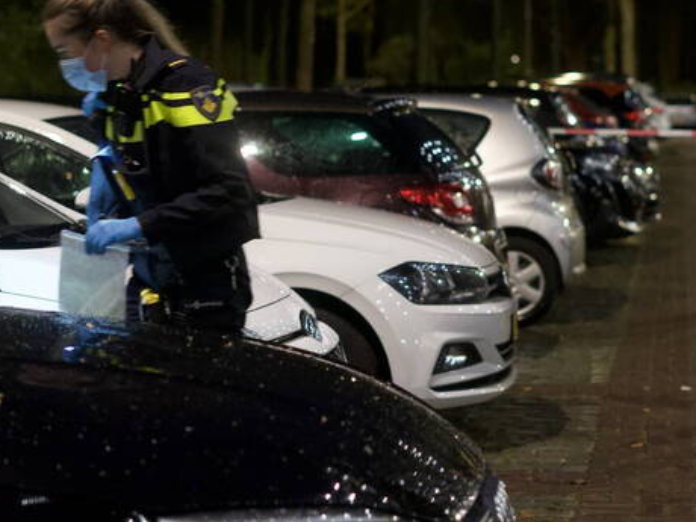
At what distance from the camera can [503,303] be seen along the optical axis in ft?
27.8

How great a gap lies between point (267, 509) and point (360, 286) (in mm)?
4761

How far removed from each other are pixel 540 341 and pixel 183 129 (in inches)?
262

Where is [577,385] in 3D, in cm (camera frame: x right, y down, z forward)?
(126, 68, 1005)

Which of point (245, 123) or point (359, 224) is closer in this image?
point (359, 224)

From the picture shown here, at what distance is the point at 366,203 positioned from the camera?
10.4 metres

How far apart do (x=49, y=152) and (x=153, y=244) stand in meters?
3.64

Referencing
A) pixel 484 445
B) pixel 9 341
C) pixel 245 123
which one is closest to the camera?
pixel 9 341

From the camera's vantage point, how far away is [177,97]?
5.45 metres

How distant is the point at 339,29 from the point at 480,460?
6133cm

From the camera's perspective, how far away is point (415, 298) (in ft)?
26.9

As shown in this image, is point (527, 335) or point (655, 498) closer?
point (655, 498)

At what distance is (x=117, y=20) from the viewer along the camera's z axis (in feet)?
18.2

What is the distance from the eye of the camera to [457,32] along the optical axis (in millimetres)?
64898

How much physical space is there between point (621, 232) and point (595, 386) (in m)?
7.18

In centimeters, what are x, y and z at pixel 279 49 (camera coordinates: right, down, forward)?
(-217, -669, 5806)

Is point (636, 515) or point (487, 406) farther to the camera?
point (487, 406)

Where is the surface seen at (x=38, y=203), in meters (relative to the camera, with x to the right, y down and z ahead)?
(-1.19, -0.22, 7.17)

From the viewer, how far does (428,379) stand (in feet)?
26.8

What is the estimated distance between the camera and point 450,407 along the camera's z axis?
8.38 metres

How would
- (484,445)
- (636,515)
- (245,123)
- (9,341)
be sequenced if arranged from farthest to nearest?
(245,123) > (484,445) > (636,515) > (9,341)

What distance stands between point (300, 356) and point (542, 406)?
5.08 meters

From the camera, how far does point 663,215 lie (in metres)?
22.6
